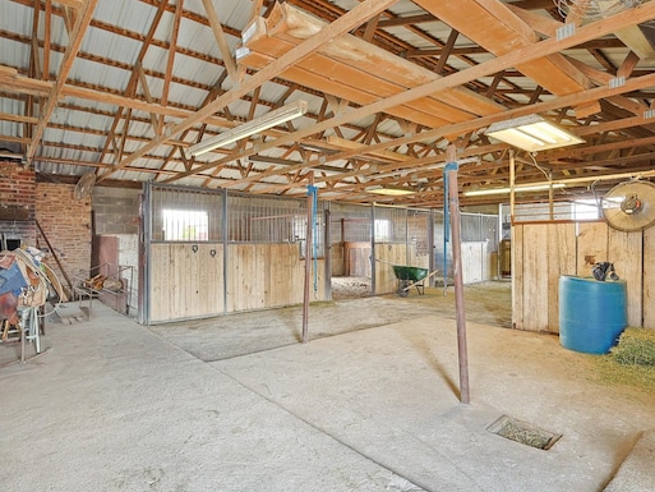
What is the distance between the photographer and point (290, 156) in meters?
8.57

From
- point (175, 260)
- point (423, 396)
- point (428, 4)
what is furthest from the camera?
point (175, 260)

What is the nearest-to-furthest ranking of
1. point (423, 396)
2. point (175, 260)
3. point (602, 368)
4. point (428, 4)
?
point (428, 4), point (423, 396), point (602, 368), point (175, 260)

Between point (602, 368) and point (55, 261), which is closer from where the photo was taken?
point (602, 368)

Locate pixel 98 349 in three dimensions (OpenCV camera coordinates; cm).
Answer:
(-279, 126, 434)

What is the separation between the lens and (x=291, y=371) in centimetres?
371

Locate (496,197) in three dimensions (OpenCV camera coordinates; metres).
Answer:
(5.60, -1.62, 12.56)

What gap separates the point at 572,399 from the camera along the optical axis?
3.15 m

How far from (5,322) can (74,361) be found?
1.36m

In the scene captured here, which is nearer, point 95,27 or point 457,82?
point 457,82

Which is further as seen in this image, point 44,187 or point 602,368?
point 44,187

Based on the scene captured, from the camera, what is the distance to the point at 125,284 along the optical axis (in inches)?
266

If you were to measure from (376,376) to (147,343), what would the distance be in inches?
118

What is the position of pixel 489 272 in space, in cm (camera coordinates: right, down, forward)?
(566, 94, 1319)

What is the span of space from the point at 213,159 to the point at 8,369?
5783 millimetres

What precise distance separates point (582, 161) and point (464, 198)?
5717mm

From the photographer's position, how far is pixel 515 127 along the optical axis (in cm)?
373

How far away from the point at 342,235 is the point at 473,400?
10.9 m

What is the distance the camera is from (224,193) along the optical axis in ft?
21.8

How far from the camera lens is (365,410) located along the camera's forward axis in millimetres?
2864

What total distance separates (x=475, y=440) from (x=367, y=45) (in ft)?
8.84

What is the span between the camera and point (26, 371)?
355cm

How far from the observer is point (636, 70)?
4526 mm
